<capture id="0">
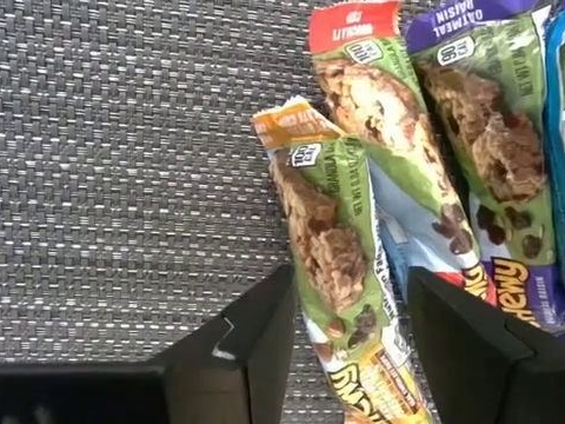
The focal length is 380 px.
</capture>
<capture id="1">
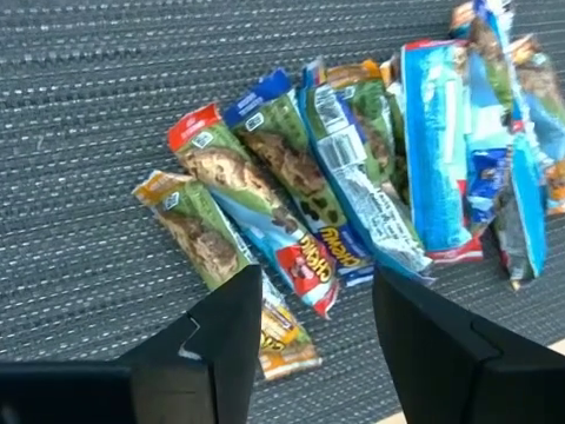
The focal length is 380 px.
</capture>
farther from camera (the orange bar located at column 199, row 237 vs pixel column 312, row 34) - Pixel column 312, row 34
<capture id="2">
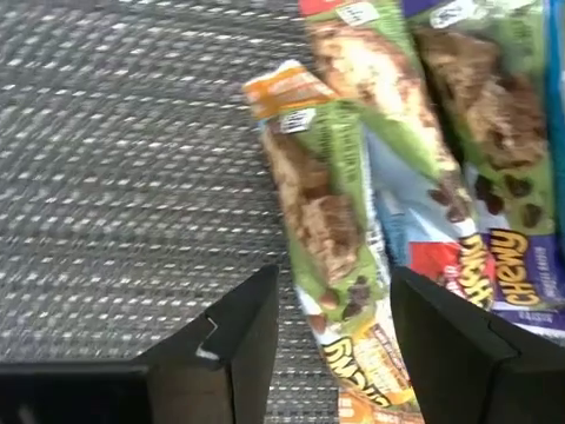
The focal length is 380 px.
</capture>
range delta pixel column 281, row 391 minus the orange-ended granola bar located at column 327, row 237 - 1.7 inches
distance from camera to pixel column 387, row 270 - 4.9 inches
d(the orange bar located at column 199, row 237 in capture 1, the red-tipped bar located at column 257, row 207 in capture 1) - 1.3 inches
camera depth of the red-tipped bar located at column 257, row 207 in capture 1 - 7.7 inches
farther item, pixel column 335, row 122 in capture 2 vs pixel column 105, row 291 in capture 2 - Pixel column 105, row 291 in capture 2
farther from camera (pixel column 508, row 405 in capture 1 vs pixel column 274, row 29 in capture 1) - Pixel column 274, row 29 in capture 1
